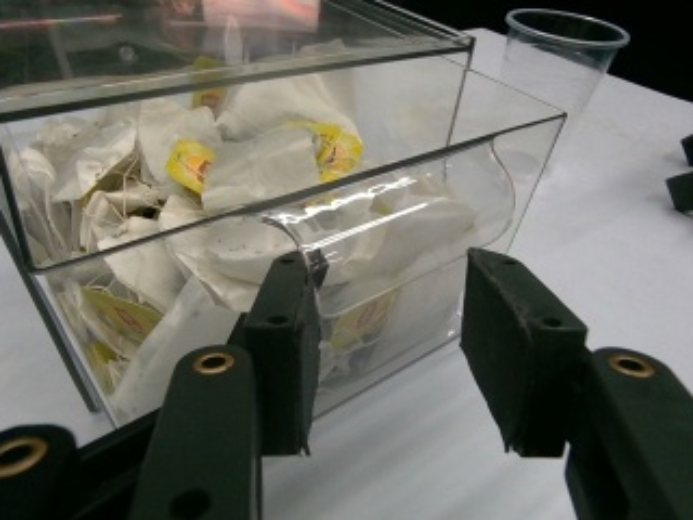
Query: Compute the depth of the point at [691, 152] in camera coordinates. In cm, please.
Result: 35.9 cm.
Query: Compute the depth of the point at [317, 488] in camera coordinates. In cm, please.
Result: 15.5 cm.
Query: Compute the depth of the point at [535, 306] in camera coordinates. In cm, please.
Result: 7.7 cm.
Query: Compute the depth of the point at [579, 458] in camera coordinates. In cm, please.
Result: 7.0 cm.
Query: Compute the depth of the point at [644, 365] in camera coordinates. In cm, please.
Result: 6.7 cm.
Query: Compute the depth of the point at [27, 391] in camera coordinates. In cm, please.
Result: 17.2 cm.
